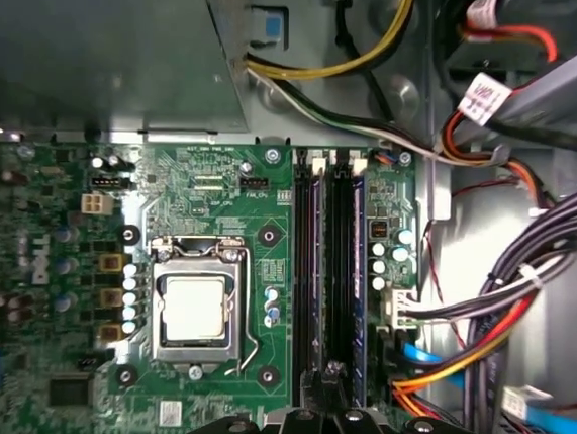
[request] what is distance of the motherboard at <217, 186> to the camera
Answer in centimetres.
[reply] 22 cm
[request] How much farther from the viewer is the socket at <192, 311> than pixel <531, 259> (centimetres)?
[reply] 4 cm
[request] If I'm looking through this camera, how far away is pixel <521, 292> (centimetres)?
[reply] 16 cm
[request] Distance of pixel <101, 204> from the lens (centimetres)?
[reply] 21 cm
[request] distance from the socket at <192, 311> to the motherboard at <217, 186> (centimetres)?
[reply] 7 cm
[request] What is the depth value of pixel <427, 6> (centimetres)?
[reply] 24 cm
[request] distance camera pixel <286, 302>
Answer in centimetres.
[reply] 22 cm
